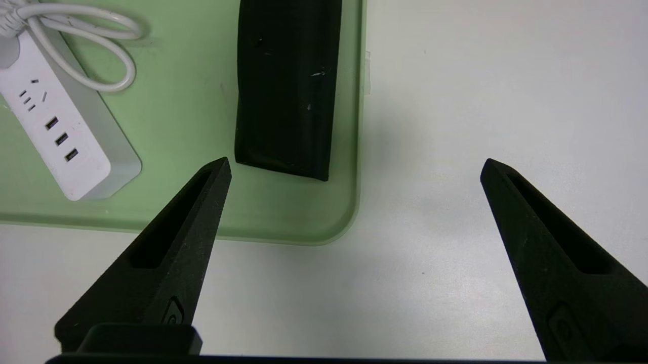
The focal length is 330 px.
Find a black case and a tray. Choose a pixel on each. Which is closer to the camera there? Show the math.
Black case: at (289, 28), depth ≈ 20.1 cm
Tray: at (174, 111), depth ≈ 25.9 cm
Comparison: 20.1 < 25.9
Answer: black case
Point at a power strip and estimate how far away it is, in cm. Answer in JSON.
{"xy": [71, 127], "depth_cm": 23.8}
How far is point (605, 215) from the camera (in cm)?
21.7
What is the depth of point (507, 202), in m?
0.095
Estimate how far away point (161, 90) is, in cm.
25.9
